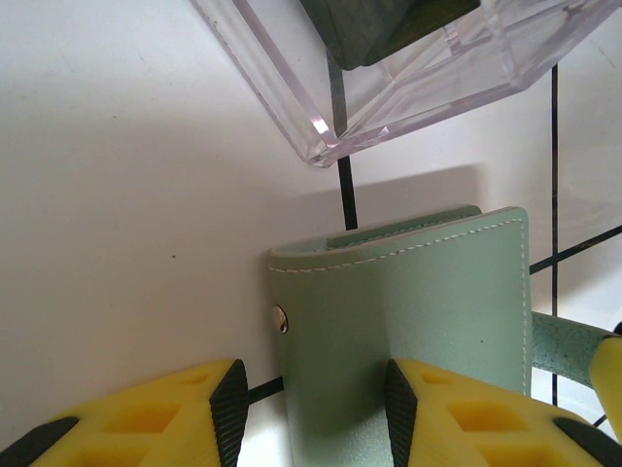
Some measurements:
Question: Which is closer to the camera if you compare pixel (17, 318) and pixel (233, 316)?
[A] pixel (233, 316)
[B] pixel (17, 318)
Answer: B

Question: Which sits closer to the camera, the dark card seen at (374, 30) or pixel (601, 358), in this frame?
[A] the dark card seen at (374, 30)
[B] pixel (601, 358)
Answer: A

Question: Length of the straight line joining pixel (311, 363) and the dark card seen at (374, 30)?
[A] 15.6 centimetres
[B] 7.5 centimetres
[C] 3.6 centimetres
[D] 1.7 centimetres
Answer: B

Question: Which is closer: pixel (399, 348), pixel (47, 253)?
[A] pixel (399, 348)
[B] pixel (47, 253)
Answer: B

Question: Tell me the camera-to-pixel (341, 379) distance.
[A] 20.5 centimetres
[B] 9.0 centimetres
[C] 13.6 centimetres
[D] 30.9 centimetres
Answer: B

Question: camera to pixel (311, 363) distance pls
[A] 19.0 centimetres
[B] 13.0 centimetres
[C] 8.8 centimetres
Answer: C

